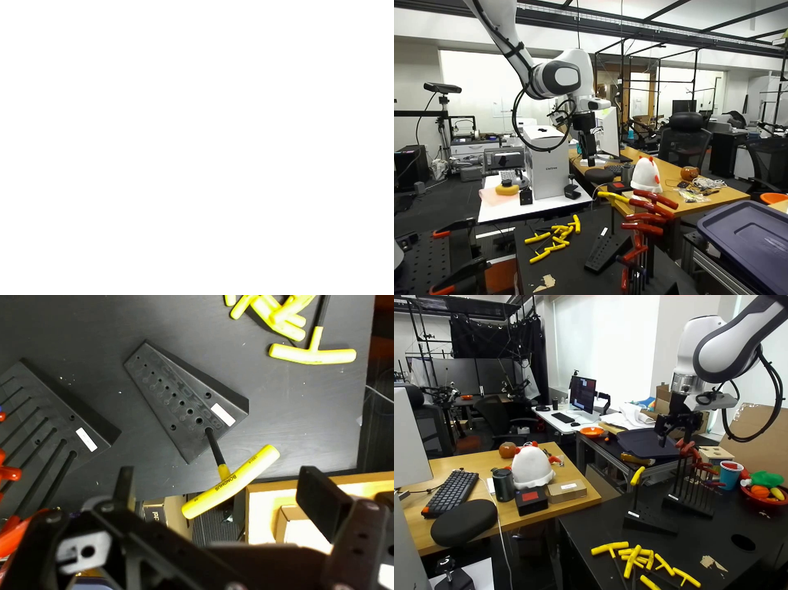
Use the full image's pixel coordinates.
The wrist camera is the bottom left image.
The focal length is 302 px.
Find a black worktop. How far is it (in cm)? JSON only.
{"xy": [99, 332], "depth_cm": 46.1}
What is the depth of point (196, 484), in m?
0.59
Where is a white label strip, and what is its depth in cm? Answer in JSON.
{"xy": [223, 414], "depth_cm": 47.4}
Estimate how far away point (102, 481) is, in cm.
58.2
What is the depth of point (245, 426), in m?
0.53
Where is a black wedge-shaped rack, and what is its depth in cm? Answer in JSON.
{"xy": [177, 414], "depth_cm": 48.4}
